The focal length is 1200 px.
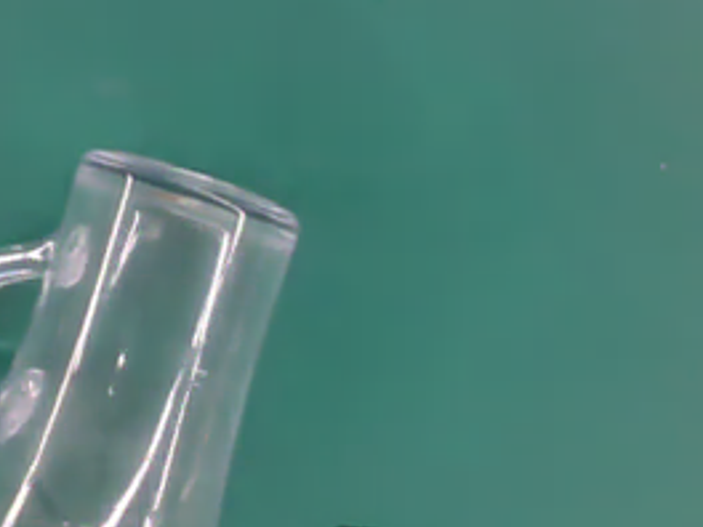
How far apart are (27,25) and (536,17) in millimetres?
178

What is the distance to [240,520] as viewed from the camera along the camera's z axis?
0.423 m

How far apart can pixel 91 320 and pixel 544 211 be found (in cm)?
16.3

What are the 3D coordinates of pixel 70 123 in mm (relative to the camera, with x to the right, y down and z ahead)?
(-97, -49, 410)

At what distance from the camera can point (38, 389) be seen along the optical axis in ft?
1.344

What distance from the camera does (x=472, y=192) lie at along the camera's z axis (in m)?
0.429

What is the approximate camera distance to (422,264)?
428 millimetres

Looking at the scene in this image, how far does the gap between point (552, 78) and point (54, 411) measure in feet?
0.687

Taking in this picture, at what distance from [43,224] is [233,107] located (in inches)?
3.06

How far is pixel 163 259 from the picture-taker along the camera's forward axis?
40.3 cm

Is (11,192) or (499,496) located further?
(499,496)

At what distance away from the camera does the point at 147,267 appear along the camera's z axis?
0.404m

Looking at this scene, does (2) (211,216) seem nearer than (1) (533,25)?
Yes

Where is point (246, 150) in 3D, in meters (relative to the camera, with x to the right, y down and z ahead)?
(-0.037, -0.040, 0.419)

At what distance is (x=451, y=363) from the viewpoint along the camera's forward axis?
1.414 feet

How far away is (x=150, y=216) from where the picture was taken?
402mm

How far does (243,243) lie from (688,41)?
17.3cm

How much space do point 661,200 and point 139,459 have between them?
204 millimetres

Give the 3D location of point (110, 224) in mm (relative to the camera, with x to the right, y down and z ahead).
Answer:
(-82, -13, 404)

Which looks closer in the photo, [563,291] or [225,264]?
[225,264]

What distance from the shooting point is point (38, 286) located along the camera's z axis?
1.343ft
